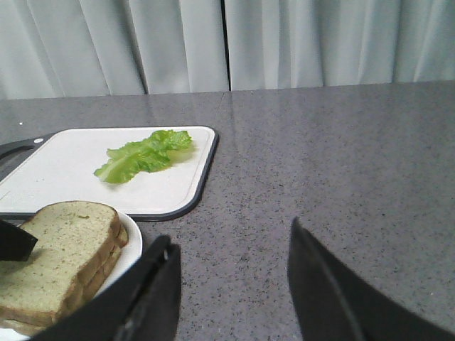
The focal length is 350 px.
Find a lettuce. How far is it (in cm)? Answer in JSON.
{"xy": [146, 155], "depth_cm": 52.2}
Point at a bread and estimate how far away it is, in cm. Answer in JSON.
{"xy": [81, 234], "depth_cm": 35.7}
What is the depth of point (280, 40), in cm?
71.5
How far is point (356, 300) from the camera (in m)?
0.073
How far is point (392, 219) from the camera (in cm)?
39.1
